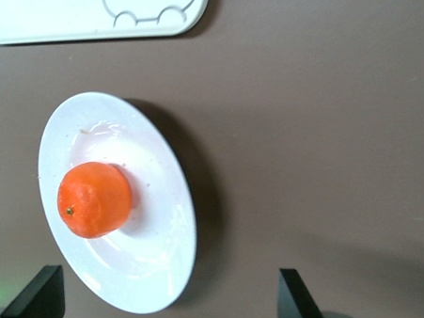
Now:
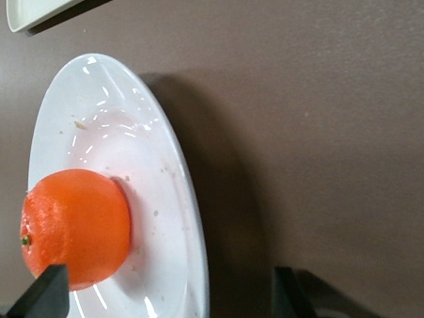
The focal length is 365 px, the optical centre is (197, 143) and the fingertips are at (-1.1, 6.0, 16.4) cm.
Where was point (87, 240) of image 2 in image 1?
[111, 206]
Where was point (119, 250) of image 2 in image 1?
[126, 209]
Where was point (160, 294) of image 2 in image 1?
[154, 231]
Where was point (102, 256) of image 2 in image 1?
[119, 214]
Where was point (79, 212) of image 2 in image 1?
[104, 190]
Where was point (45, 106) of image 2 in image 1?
[54, 119]
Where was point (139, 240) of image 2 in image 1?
[136, 201]
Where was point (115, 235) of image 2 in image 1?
[124, 201]
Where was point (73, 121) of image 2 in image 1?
[78, 129]
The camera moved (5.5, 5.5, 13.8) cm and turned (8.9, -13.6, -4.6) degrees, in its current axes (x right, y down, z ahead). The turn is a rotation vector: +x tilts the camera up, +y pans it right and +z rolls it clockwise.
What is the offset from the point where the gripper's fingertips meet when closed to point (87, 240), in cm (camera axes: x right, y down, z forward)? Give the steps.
Match in image 1: (111, 206)
Lens distortion: small
Corrected for the turn = (111, 206) rotated by (-8.9, 13.6, 4.6) degrees = (191, 260)
Parallax in x = 191 - 87 = 104 px
Pixels from centre = 191 - 197 = -6 px
Depth = (focal length × move right - pixels from centre × move ahead) / parallax = (365 × 5.5 - (-6) × 13.8) / 104 = (2007.5 - (-82.8)) / 104 = 2090.3 / 104 = 20.1 cm
Right of the camera = (x - centre x) × depth / focal length = (87 - 197) × 20.1 / 365 = -6.1 cm
Down from the camera = (y - centre y) × depth / focal length = (240 - 143) × 20.1 / 365 = 5.3 cm
From the fingertips = (right, down, depth) - fingertips = (-6.1, 5.3, 20.1) - (-1.1, 6.0, 16.4) = (-5.0, -0.7, 3.7) cm
Is that point where the fingertips would close? no
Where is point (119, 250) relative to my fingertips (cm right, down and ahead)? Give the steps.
Match in image 1: (126, 209)
Lens distortion: small
Corrected for the turn = (126, 209) rotated by (-8.9, 13.6, 4.6) degrees = (205, 265)
Parallax in x = 205 - 119 = 86 px
Pixels from centre = 205 - 197 = 8 px
Depth = (focal length × move right - pixels from centre × move ahead) / parallax = (365 × 5.5 - 8 × 13.8) / 86 = (2007.5 - 110.4) / 86 = 1897.1 / 86 = 22.1 cm
Right of the camera = (x - centre x) × depth / focal length = (119 - 197) × 22.1 / 365 = -4.7 cm
Down from the camera = (y - centre y) × depth / focal length = (250 - 143) × 22.1 / 365 = 6.5 cm
From the fingertips = (right, down, depth) - fingertips = (-4.7, 6.5, 22.1) - (-1.1, 6.0, 16.4) = (-3.6, 0.5, 5.7) cm
Is that point where the fingertips would close? no
